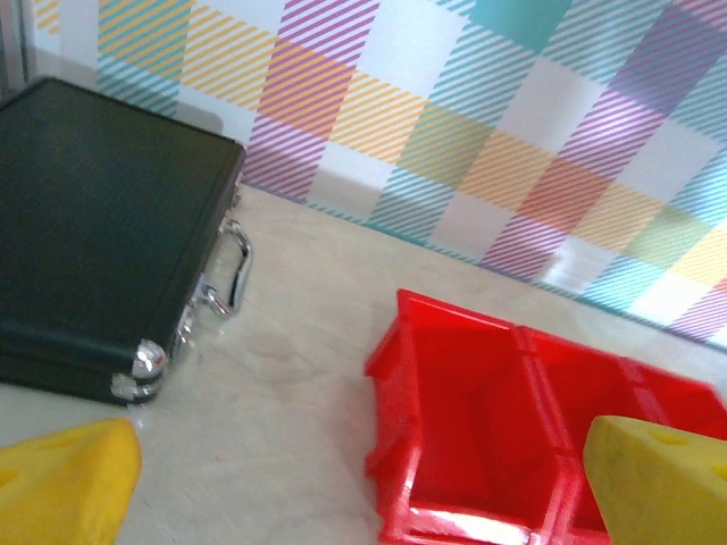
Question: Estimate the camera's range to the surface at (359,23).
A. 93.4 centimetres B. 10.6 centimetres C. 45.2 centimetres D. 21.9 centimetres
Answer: C

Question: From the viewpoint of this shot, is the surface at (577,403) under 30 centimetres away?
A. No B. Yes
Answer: A

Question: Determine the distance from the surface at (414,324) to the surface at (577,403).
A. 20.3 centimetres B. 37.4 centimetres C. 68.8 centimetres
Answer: A

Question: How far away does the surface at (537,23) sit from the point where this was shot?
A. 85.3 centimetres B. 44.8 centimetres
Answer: B

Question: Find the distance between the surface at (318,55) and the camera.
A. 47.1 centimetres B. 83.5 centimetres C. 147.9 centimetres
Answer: A

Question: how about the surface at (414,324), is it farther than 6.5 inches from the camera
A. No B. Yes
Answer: B

